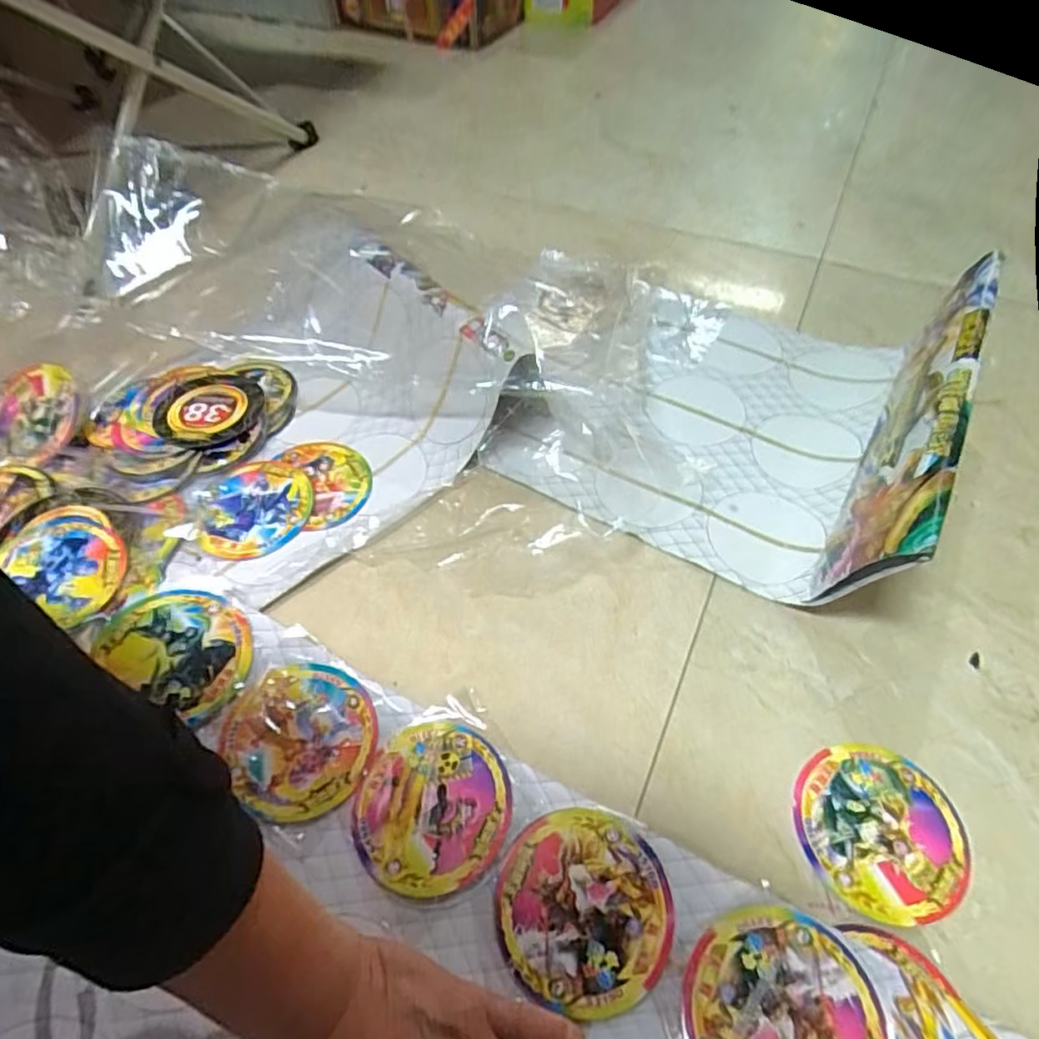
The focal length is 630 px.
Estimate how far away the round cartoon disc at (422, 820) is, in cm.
38.2
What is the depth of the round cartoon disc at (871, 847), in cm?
37.2
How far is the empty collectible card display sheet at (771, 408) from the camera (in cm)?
52.9
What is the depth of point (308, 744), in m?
0.399
